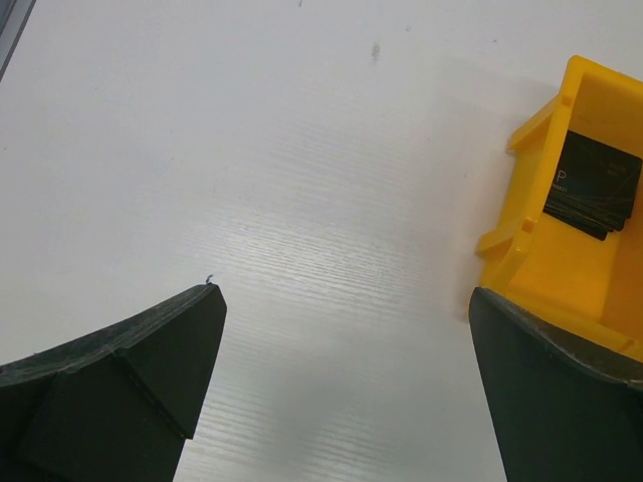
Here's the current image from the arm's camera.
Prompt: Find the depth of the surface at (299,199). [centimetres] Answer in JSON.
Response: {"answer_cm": 33.6}

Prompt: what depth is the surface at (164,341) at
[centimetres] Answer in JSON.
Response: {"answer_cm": 10.9}

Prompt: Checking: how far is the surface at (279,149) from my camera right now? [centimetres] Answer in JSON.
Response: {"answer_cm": 34.3}

